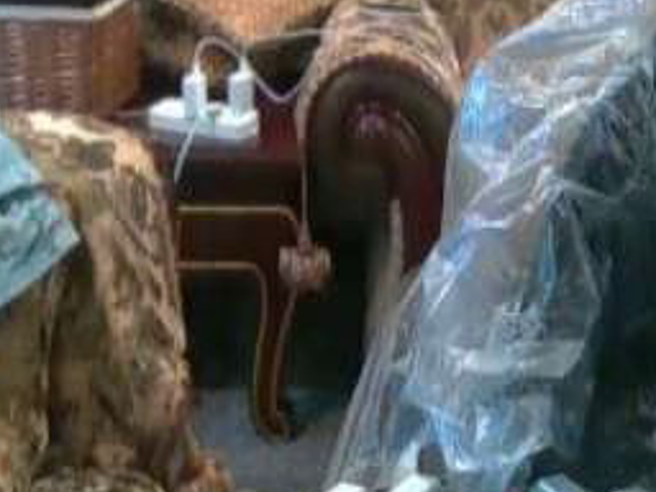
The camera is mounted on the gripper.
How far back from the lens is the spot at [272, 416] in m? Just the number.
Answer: 1.77
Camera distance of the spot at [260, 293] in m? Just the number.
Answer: 1.71
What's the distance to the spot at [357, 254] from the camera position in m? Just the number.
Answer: 1.63
